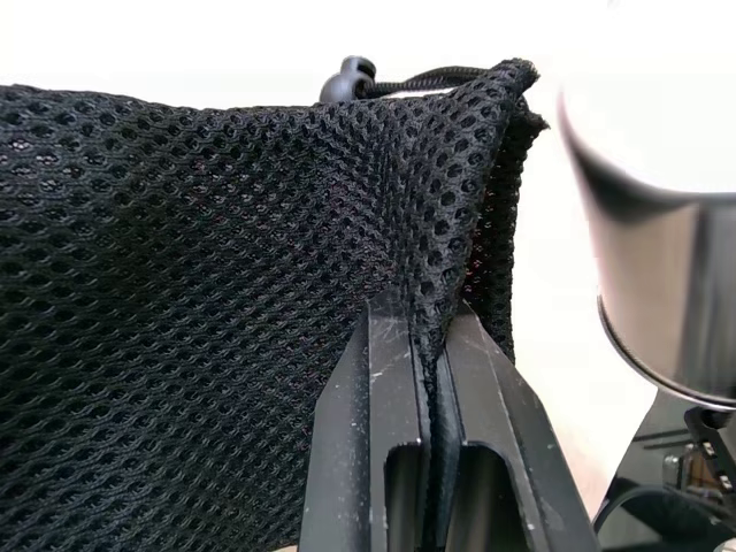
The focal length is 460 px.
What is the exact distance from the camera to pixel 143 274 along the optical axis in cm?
9.0

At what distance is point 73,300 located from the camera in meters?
0.083

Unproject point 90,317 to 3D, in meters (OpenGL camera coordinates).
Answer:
(-0.053, -0.008, -0.086)

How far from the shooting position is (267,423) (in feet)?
0.348

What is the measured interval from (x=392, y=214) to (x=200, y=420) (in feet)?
0.203

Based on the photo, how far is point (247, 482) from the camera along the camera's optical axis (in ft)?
0.343

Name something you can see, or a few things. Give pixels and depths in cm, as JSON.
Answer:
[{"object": "black drawstring pouch", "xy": [208, 263], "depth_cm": 9.8}]

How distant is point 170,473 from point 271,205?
62mm

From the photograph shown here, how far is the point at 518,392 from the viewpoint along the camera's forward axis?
0.063 meters

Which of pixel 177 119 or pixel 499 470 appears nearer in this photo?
pixel 499 470

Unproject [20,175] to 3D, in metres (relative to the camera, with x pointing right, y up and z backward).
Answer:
(-0.058, 0.017, -0.074)

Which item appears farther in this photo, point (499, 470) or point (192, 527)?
point (192, 527)

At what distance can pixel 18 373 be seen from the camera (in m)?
0.084

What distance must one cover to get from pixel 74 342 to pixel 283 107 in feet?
0.214

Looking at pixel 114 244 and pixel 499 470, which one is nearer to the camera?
pixel 499 470

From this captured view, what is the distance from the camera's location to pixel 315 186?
104 millimetres

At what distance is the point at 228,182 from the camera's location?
0.096m

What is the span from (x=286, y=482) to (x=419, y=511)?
2.39 inches
